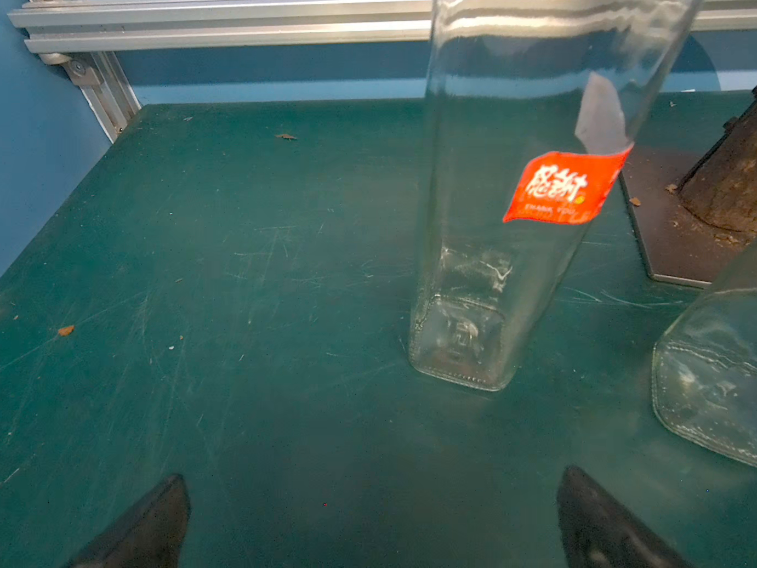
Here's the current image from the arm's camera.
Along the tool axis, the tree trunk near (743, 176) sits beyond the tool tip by 15.6 cm.
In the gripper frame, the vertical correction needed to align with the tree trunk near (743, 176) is 3.5 cm up.
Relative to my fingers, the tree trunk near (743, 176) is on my right.
